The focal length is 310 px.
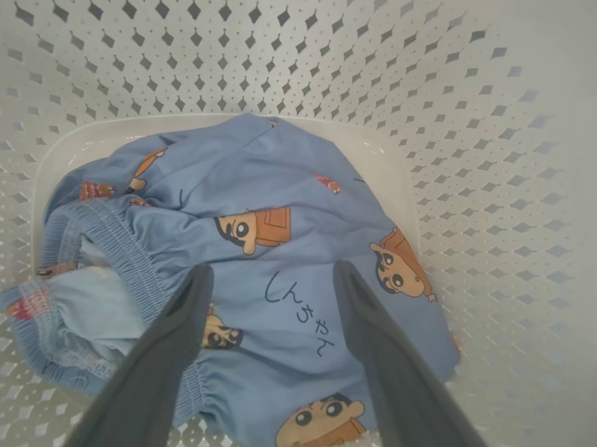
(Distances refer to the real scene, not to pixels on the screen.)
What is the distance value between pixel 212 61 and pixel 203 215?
0.078 meters

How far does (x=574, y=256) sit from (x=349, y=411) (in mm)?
132

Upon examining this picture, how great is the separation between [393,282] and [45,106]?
21.6 cm

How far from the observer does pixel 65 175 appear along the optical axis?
0.166 m

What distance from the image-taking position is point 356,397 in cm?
17.0

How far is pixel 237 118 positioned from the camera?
0.182 meters

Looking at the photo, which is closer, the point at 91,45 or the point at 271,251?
the point at 91,45

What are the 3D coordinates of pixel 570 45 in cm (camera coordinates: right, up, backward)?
(10.8, 7.0, -11.8)

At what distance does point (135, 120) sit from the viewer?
17.3cm

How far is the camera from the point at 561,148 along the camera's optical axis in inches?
5.32

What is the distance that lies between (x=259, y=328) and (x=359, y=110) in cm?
14.7

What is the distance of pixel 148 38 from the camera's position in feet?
0.405

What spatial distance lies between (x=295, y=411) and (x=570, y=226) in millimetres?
158

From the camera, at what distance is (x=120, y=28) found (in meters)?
0.115

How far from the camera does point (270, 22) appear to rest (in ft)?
0.414

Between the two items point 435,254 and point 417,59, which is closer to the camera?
point 417,59

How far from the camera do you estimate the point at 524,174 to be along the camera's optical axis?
0.496ft

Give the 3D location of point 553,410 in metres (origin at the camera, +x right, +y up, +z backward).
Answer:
(0.116, -0.085, -0.140)

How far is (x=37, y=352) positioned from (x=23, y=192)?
0.082 meters

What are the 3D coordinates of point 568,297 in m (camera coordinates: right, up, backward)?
(0.122, -0.034, -0.141)
